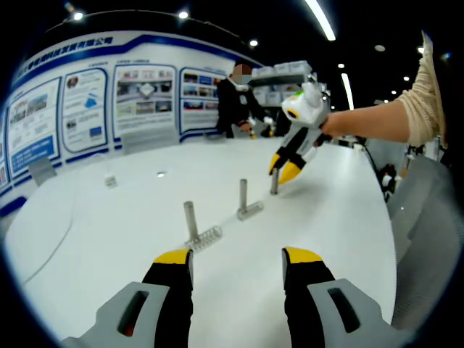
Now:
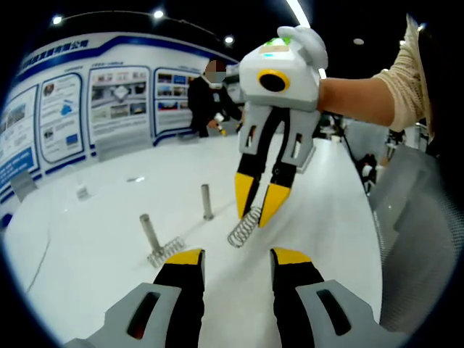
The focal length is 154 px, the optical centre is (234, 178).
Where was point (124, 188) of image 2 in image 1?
[153, 180]
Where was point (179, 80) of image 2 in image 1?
[205, 80]
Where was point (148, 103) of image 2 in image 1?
[173, 101]
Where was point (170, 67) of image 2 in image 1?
[195, 68]
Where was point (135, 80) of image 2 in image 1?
[162, 78]
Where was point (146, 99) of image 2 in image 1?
[171, 98]
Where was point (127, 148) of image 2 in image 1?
[153, 143]
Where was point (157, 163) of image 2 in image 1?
[186, 159]
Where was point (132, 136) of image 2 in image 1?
[159, 132]
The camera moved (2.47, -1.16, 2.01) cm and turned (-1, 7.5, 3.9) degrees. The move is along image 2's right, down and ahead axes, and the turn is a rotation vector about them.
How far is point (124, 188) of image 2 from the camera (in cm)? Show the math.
Same point in image 1: (153, 180)
Lens distortion: too large to triangulate
Depth by eye ≈ 33.6 cm
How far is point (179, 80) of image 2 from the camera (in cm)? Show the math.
Same point in image 1: (205, 80)
Lens distortion: too large to triangulate
Depth by eye ≈ 201.8 cm
